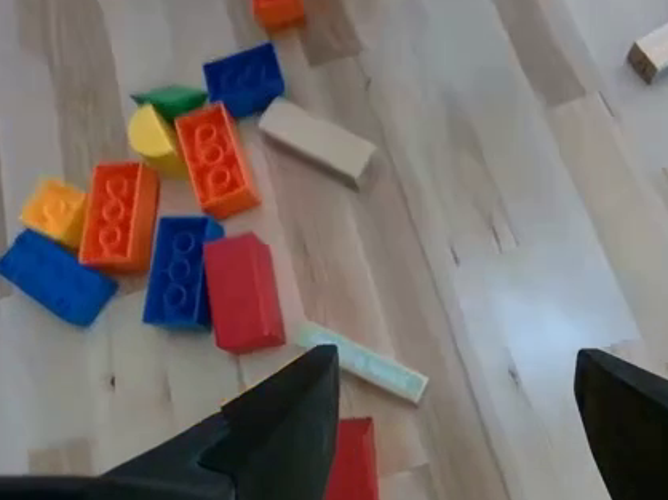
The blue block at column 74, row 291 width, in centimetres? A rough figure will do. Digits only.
3
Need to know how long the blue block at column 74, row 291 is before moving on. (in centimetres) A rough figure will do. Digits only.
7
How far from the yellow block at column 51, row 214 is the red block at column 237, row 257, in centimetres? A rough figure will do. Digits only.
13
